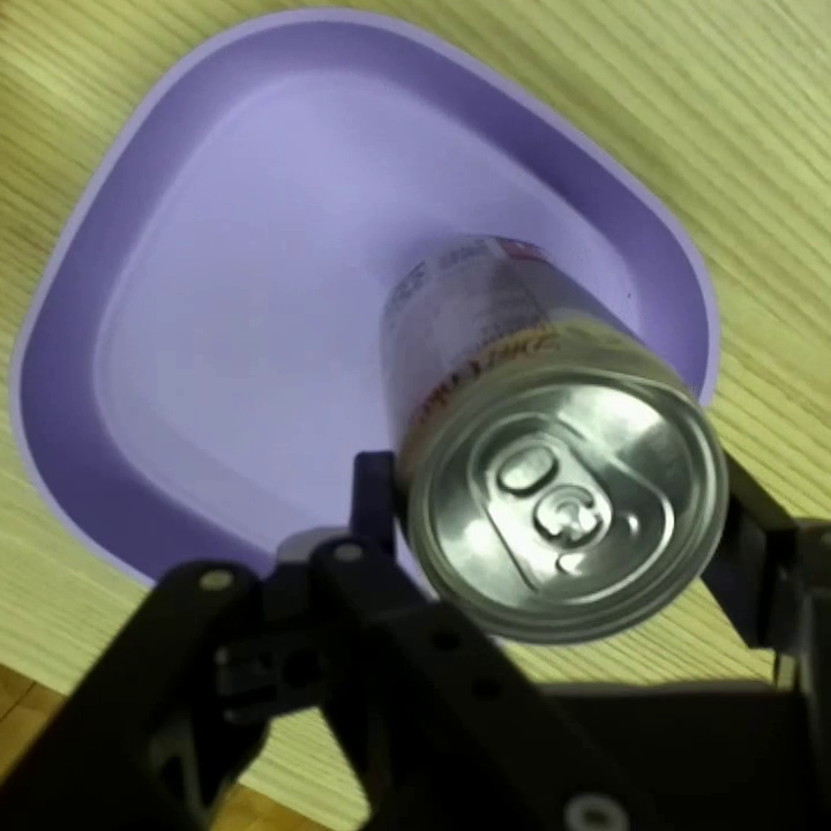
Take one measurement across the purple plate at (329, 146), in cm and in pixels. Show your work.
Physical size ≈ 18.0 cm
Edge pixels: (10, 393), (610, 158)
Size in the image = √((610 - 10)² + (393 - 158)²) = 644 px
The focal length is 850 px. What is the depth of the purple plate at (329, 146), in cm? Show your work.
Distance from the camera = focal length × physical size / size in the image = 850 × 18.0 / 644 = 23.8 cm
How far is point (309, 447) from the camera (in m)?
0.278
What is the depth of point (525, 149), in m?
0.238
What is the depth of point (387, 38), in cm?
21.9
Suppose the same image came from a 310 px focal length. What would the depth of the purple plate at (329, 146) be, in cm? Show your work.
Distance from the camera = focal length × physical size / size in the image = 310 × 18.0 / 644 = 8.7 cm
